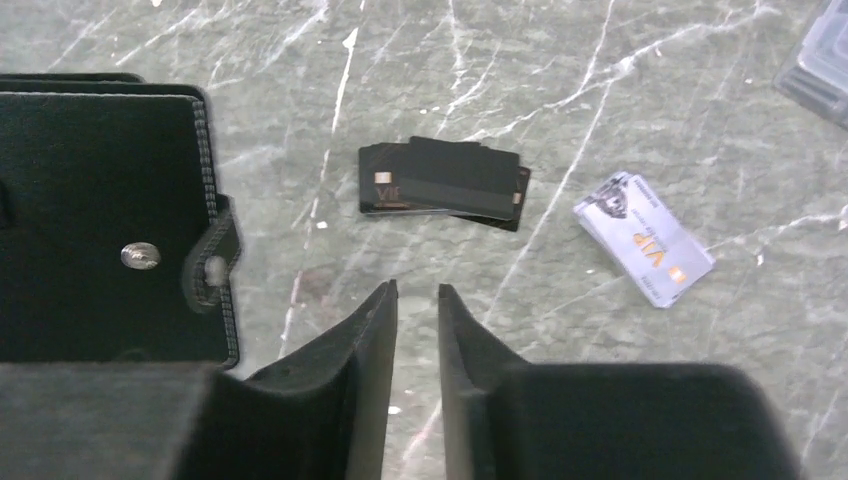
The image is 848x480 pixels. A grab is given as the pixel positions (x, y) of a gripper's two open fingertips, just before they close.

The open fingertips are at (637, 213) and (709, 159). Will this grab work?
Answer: No

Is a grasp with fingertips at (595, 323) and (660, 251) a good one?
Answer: No

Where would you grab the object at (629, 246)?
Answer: [[600, 269], [674, 209]]

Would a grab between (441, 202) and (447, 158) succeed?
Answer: No

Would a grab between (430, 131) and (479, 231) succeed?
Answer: Yes

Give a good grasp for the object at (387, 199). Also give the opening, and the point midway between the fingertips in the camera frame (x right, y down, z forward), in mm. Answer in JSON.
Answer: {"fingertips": [[437, 229], [441, 132]], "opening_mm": 80, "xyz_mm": [6, -45, 334]}

